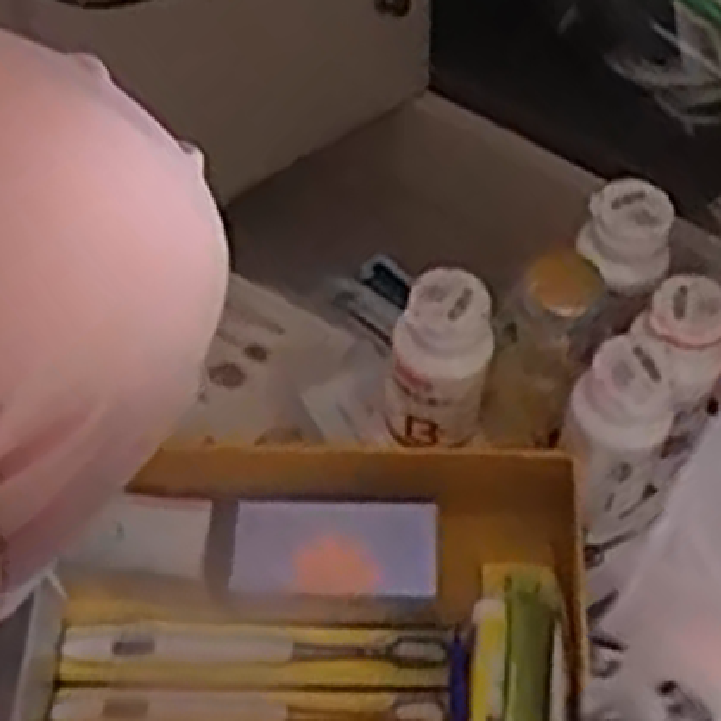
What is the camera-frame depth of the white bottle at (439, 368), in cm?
69.6
